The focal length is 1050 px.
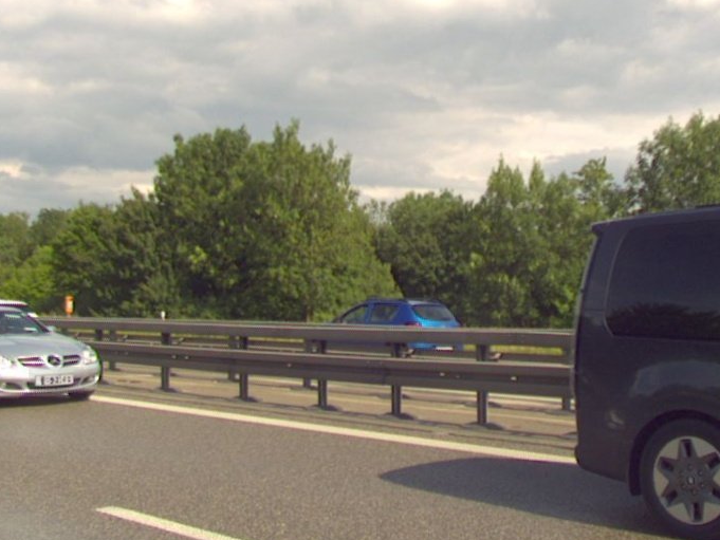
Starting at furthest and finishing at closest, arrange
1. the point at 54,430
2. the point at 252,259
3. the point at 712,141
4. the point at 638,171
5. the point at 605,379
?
the point at 252,259 > the point at 638,171 > the point at 712,141 > the point at 54,430 > the point at 605,379

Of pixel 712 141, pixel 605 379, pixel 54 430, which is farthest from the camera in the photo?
pixel 712 141

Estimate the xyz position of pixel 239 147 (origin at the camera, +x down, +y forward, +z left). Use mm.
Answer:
(-7162, 63261, 7200)

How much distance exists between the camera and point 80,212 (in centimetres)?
7157

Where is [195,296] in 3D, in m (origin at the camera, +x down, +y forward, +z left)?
(1.52, 63.75, 9.94)

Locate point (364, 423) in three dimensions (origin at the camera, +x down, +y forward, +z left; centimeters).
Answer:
(169, 1201, -5)

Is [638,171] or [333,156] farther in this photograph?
[333,156]

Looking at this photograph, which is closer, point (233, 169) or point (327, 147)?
point (327, 147)

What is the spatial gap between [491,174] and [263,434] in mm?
34046

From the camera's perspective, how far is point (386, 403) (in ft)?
48.5

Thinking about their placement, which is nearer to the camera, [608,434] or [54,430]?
[608,434]

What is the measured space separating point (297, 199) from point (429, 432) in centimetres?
4883

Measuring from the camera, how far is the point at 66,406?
14.1 m

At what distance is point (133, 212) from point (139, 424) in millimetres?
51955

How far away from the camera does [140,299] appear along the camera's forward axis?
6170 centimetres

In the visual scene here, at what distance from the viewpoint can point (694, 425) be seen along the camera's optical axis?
19.8 feet

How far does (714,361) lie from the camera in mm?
6008

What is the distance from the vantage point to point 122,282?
66.1 m

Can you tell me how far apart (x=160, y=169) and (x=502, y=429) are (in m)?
54.9

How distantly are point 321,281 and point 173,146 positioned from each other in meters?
16.8

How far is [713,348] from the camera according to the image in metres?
5.98

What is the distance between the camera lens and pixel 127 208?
6424 centimetres

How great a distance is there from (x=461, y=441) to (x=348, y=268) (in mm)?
46638
